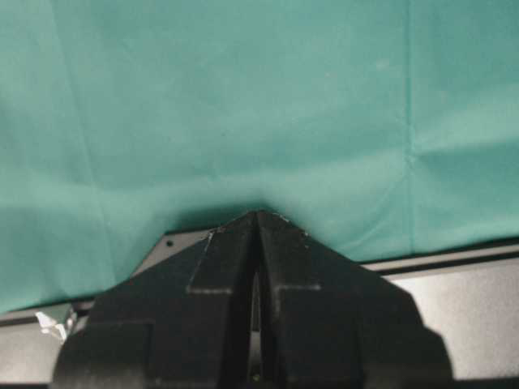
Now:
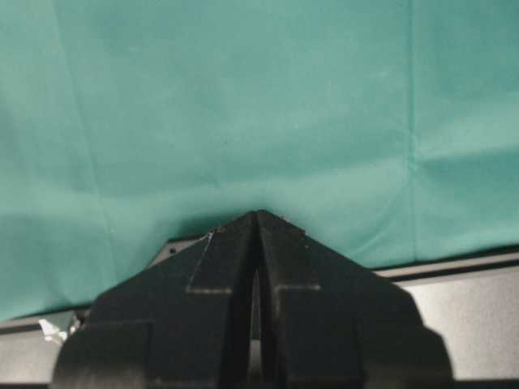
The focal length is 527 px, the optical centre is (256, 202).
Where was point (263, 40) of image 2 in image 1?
[260, 32]
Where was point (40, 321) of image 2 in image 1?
[37, 314]
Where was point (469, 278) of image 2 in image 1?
[466, 271]
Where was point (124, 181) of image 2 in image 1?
[121, 174]
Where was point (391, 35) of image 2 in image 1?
[389, 27]
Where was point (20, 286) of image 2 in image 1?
[18, 279]
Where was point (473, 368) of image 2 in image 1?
[470, 361]
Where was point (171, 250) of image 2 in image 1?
[168, 243]
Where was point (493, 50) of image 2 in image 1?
[491, 43]
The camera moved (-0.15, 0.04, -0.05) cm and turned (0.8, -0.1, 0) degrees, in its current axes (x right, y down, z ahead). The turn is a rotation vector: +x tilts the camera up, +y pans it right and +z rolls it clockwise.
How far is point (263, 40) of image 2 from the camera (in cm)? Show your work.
Match in image 1: (260, 32)
Lens distortion: small
Without the rotation = (260, 32) rotated by (-0.8, 0.1, 0) degrees = (261, 40)
Disparity in x = 261 - 263 = -2 px, too small to triangulate
Depth by eye ≈ 37.0 cm
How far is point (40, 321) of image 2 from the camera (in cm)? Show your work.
Match in image 1: (37, 314)
Lens distortion: small
Without the rotation = (37, 314) rotated by (-0.8, 0.1, 0) degrees = (37, 322)
Disparity in x = 37 - 40 = -3 px, too small to triangulate
Depth by eye ≈ 42.3 cm
